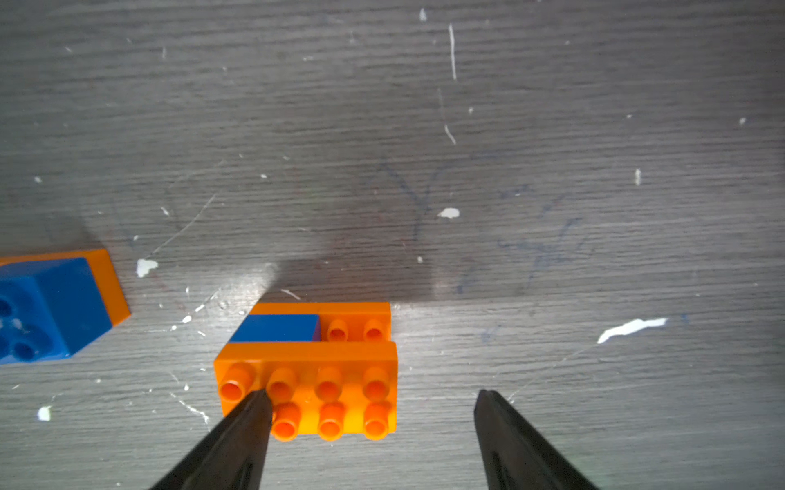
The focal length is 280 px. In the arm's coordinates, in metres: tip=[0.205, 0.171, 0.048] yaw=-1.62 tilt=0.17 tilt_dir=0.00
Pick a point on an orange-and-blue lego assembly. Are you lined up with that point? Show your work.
Orange-and-blue lego assembly: at (317, 353)
Going straight down, the gripper lands at: (383, 403)
Offset right in the picture ≈ -0.022 m
Offset up in the picture ≈ 0.018 m
Picture right, in the arm's axes = (cos(yaw), sin(yaw)) = (cos(-1.62), sin(-1.62)) = (-0.049, -0.999)
Picture up, in the arm's axes = (-sin(yaw), cos(yaw)) = (0.999, -0.049)
Move = offset right × picture right + offset up × picture up = -0.022 × (-0.049, -0.999) + 0.018 × (0.999, -0.049) = (0.019, 0.021) m
Target = tip + move = (0.205, 0.171) + (0.019, 0.021) = (0.224, 0.192) m
Distance to move = √(0.019² + 0.021²) = 0.028 m
Lined up (within 0.02 m)? 0.028 ≥ 0.02, so no
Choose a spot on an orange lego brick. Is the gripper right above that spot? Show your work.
Orange lego brick: at (355, 322)
Going straight down, the gripper lands at: (383, 403)
Offset right in the picture ≈ -0.012 m
Offset up in the picture ≈ 0.016 m
Picture right, in the arm's axes = (cos(yaw), sin(yaw)) = (cos(-1.62), sin(-1.62)) = (-0.049, -0.999)
Picture up, in the arm's axes = (-sin(yaw), cos(yaw)) = (0.999, -0.049)
Move = offset right × picture right + offset up × picture up = -0.012 × (-0.049, -0.999) + 0.016 × (0.999, -0.049) = (0.017, 0.011) m
Target = tip + move = (0.205, 0.171) + (0.017, 0.011) = (0.222, 0.182) m
Distance to move = √(0.017² + 0.011²) = 0.02025 m
Lined up (within 0.02 m)? 0.02025 ≥ 0.02, so no
